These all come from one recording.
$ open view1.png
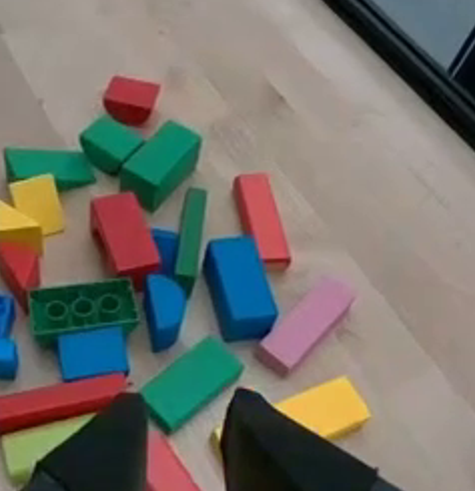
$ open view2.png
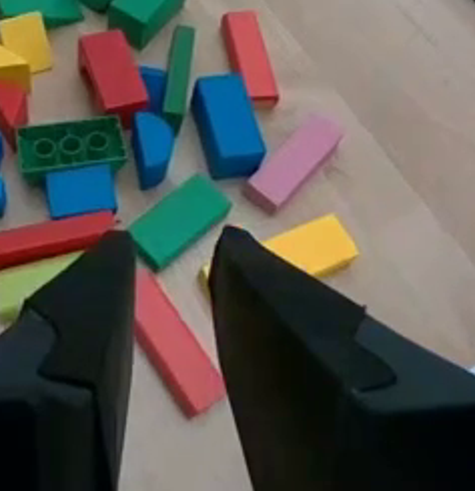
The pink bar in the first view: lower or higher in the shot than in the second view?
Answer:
Lower.
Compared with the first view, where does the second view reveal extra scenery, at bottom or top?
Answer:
Bottom.
